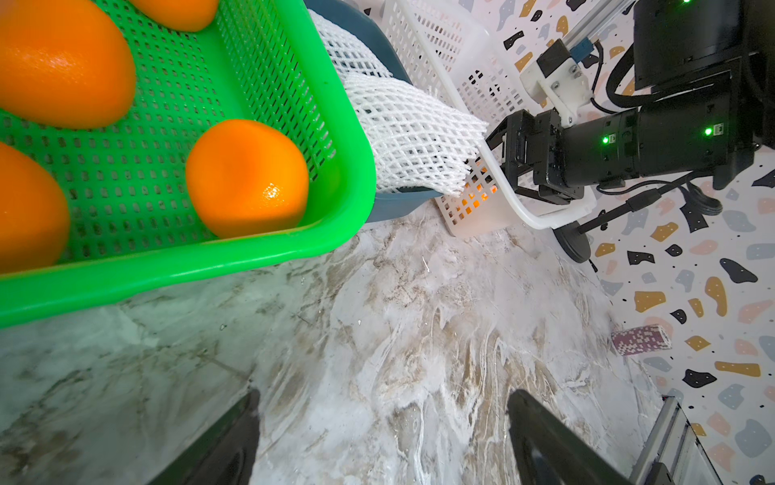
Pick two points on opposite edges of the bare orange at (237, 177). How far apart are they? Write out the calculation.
Actual size ≈ 7.0 cm
Opposite edges: (187, 185), (306, 167)
Size in the image = √((306 − 187)² + (185 − 167)²) = 120 px
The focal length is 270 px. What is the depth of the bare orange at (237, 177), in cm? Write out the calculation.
Distance from the camera = focal length × actual size / size in the image = 270 × 7.0 / 120 = 15.8 cm
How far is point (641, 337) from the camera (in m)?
0.452
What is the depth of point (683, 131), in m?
0.195
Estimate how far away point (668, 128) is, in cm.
20.0
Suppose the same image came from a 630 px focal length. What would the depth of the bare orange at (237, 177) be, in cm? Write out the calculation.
Distance from the camera = focal length × actual size / size in the image = 630 × 7.0 / 120 = 36.8 cm
